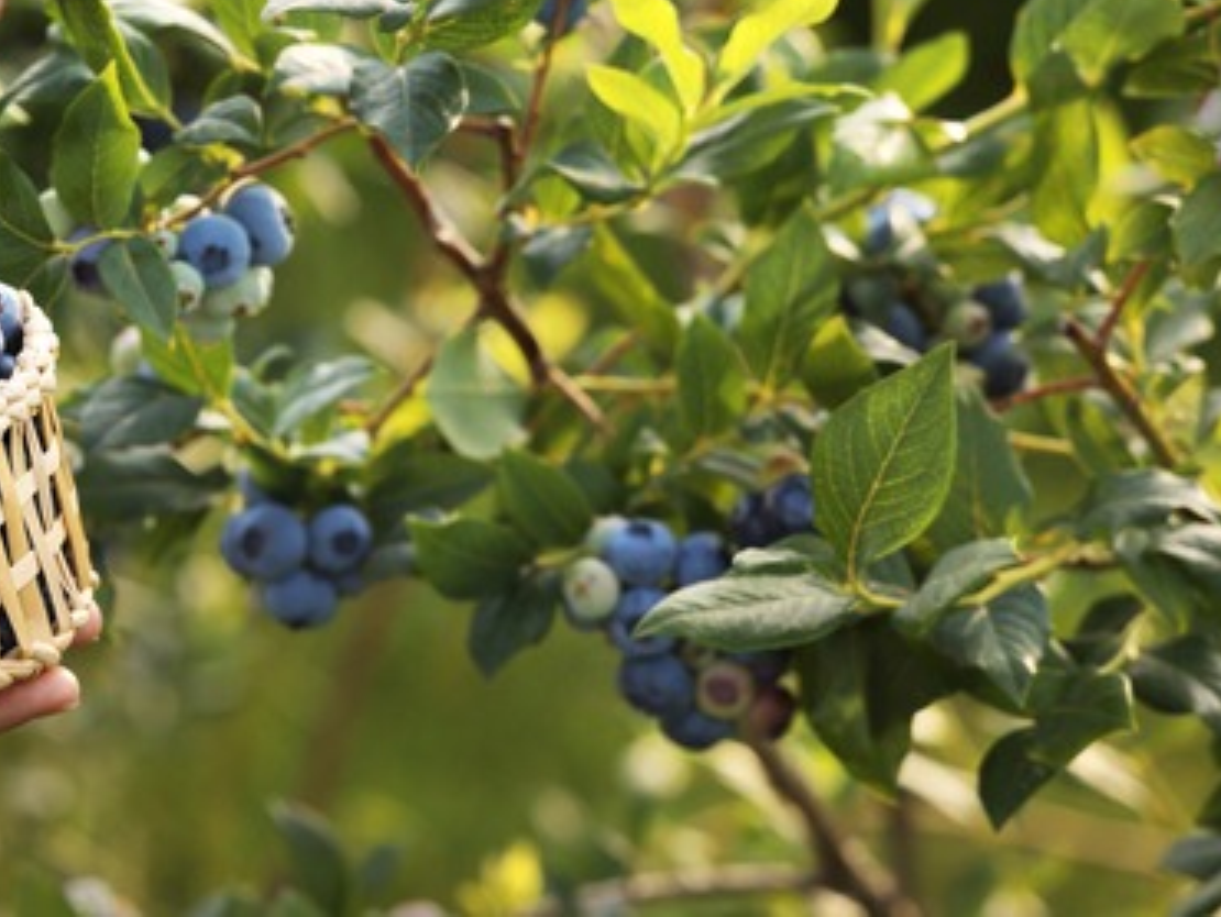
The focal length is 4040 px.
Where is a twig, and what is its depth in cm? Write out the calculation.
Position in the image: (483, 282)
Endpoints: (371, 133), (592, 423)
Apparent size = √((592 − 371)² + (423 − 133)²) = 365 px
Real size ≈ 8.5 cm
Distance from the camera = focal length × real size ÷ apparent size = 4040 × 8.5 ÷ 365 = 94.1 cm
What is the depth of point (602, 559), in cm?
92.7
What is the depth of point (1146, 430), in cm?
96.3
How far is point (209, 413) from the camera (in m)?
0.968
